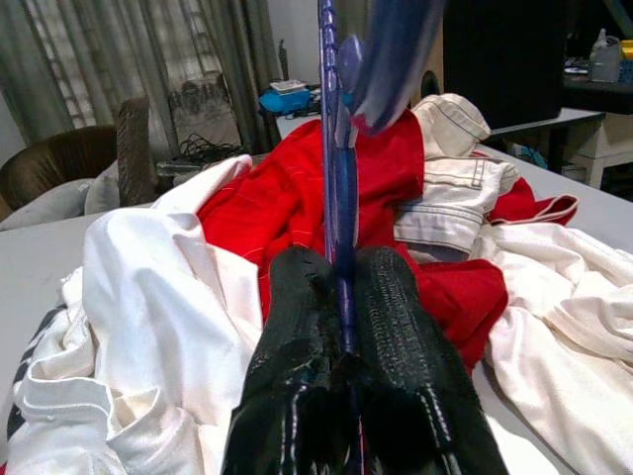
For point (531, 317) versus point (217, 411), the deeper object is point (531, 317).
The camera is separated from point (474, 167) by 36.1 centimetres.
The z-distance from the camera to point (509, 369) is 26.2 centimetres.
Comparing point (543, 182) with point (337, 140), the object at greater depth is point (543, 182).
